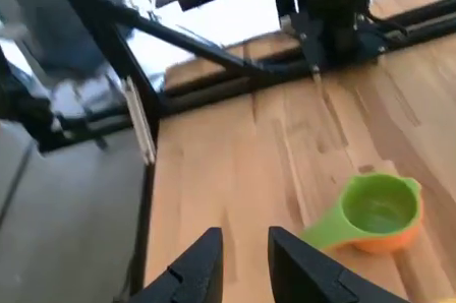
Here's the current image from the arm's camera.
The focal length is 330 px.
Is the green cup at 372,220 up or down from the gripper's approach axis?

down

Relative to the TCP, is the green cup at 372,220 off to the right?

Yes

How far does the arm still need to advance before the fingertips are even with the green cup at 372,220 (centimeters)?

25.1

